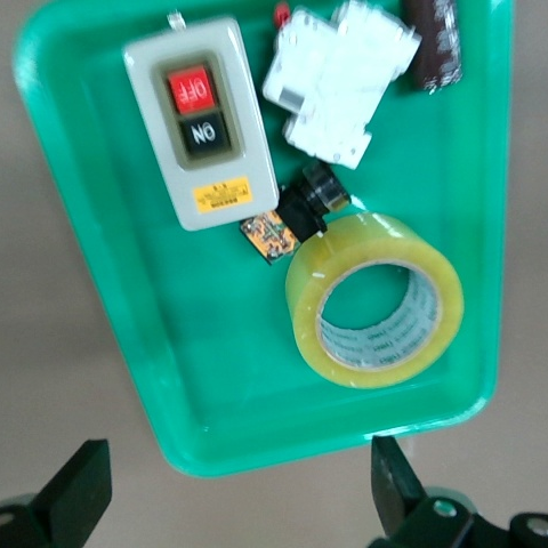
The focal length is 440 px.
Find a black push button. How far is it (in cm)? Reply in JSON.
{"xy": [204, 131], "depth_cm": 22.1}
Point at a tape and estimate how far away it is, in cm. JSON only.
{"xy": [383, 354], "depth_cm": 31.1}
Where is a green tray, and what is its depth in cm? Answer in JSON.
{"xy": [233, 399], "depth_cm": 35.7}
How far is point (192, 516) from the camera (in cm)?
41.1
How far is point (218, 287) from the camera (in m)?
0.313
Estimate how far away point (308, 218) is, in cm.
26.9
